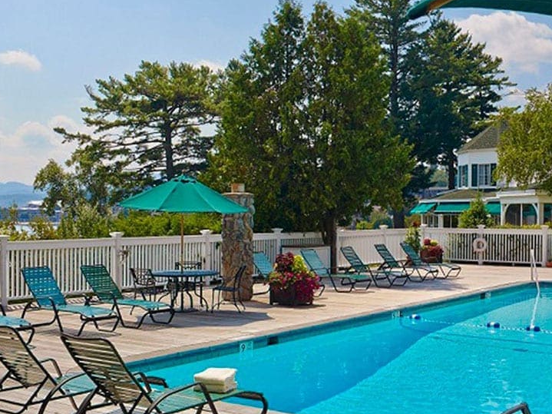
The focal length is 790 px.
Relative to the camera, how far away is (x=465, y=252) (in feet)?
81.7

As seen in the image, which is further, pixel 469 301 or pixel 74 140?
pixel 74 140

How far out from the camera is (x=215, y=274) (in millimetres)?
13087

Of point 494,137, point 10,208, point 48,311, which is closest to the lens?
point 48,311

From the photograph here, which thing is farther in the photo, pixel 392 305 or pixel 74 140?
pixel 74 140

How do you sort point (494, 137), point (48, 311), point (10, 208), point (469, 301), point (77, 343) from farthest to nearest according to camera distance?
point (494, 137) > point (10, 208) > point (469, 301) > point (48, 311) > point (77, 343)

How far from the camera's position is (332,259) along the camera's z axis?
20.7 m

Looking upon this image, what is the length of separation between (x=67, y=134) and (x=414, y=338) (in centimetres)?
3402

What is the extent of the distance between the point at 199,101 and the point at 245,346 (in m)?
32.4

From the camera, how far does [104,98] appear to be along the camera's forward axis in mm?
42589

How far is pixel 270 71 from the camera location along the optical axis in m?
20.6

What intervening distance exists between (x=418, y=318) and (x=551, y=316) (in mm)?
2877

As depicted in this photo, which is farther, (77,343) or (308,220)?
(308,220)

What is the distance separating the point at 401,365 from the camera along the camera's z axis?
1058cm

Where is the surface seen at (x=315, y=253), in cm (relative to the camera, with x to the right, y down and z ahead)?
(86, 103, 1735)

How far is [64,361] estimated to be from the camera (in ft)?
29.5

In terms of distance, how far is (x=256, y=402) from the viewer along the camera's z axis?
7.90 meters

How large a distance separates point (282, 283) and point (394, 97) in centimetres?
3257

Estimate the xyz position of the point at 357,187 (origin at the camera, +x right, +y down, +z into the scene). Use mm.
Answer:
(2070, -488, 20103)

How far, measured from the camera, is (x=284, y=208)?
20.6 m

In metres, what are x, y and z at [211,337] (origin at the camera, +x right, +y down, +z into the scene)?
(-0.87, 1.76, 10.61)

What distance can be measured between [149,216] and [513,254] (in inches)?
457

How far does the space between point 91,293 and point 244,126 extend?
8084 mm
